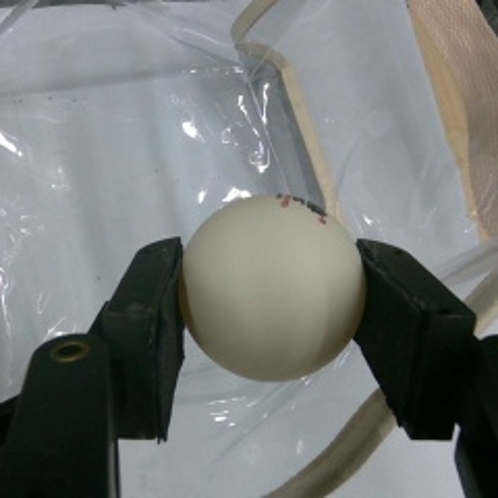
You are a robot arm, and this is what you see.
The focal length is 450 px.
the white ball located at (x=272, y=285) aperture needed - 36 mm
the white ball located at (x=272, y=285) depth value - 82 mm
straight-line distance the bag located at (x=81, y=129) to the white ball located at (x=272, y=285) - 261 mm
